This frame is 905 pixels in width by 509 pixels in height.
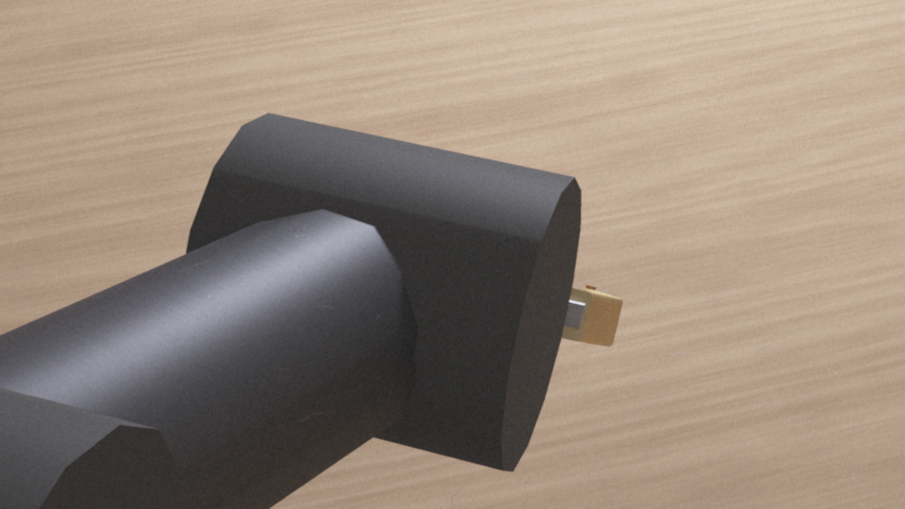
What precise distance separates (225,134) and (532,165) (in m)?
0.227

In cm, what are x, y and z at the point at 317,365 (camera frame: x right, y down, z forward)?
(-3.1, 2.6, 34.0)

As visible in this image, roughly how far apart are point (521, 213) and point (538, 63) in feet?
2.565

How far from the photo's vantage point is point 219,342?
12.67 inches

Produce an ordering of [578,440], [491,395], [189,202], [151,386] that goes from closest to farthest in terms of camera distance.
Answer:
[151,386] < [491,395] < [578,440] < [189,202]

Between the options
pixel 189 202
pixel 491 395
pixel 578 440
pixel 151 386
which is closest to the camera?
pixel 151 386

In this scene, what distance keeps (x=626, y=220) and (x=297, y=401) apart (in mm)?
700

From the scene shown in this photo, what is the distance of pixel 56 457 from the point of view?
0.815 ft

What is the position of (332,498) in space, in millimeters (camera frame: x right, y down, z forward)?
(-68, 140, 834)

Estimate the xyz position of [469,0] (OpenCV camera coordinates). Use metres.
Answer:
(0.014, -0.211, 1.210)

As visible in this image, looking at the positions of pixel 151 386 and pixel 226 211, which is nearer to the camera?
pixel 151 386

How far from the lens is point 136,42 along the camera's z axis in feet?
3.809

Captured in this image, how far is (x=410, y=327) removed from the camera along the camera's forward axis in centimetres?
36.9

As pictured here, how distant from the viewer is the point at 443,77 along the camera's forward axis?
113.1 cm

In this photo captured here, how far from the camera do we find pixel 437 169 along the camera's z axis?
1.280ft

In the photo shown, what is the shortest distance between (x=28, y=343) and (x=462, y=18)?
3.017 feet

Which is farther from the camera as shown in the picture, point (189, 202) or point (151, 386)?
point (189, 202)

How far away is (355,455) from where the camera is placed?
0.857 metres

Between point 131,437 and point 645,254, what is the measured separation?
2.437ft

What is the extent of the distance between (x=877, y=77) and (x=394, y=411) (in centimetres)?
85.5

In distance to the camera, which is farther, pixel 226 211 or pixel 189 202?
pixel 189 202

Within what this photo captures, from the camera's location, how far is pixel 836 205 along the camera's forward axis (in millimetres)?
1025

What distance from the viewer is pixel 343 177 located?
0.388 m
